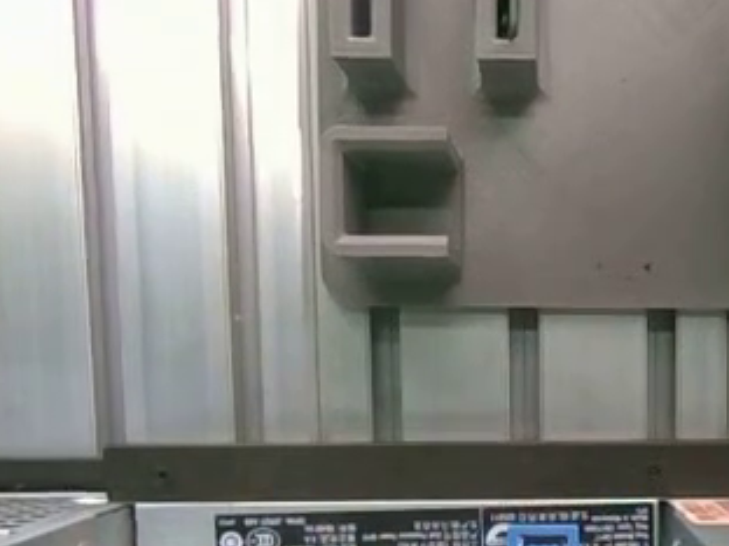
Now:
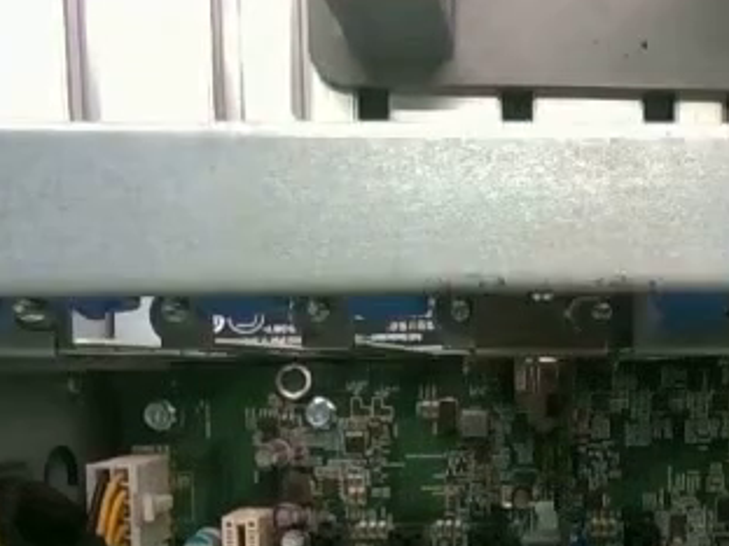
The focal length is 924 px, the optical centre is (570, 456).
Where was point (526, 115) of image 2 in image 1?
[532, 326]
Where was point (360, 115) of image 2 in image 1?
[371, 332]
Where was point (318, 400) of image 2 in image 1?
out of view
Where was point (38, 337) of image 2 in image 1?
out of view
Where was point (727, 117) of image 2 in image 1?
[728, 329]
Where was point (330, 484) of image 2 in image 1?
out of view
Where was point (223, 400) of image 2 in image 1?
out of view
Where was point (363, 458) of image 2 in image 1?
out of view
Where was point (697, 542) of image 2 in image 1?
out of view
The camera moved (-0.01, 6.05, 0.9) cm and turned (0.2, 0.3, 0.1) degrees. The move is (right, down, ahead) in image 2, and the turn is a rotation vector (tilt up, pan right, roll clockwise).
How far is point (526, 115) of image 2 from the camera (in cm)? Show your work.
Same point in image 1: (532, 326)
Lens distortion: small
Without the rotation = (532, 326) rotated by (-0.2, -0.3, -0.1) degrees = (527, 329)
Shift in y = 329 - 115 = 214 px
Pixels from centre = 329 - 456 = -127 px
Depth = (focal length · move down - pixels from centre · move ahead) / shift = (924 · 6.05 - (-127) · 0.9) / 214 = (5590.2 - (-114.3)) / 214 = 5704.5 / 214 = 26.7 cm
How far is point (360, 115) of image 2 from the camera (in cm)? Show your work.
Same point in image 1: (371, 332)
Lens distortion: small
Without the rotation = (371, 332) rotated by (-0.2, -0.3, -0.1) degrees = (366, 335)
Shift in y = 335 - 115 = 220 px
Pixels from centre = 335 - 456 = -121 px
Depth = (focal length · move down - pixels from centre · move ahead) / shift = (924 · 6.05 - (-121) · 0.9) / 220 = (5590.2 - (-108.9)) / 220 = 5699.1 / 220 = 25.9 cm
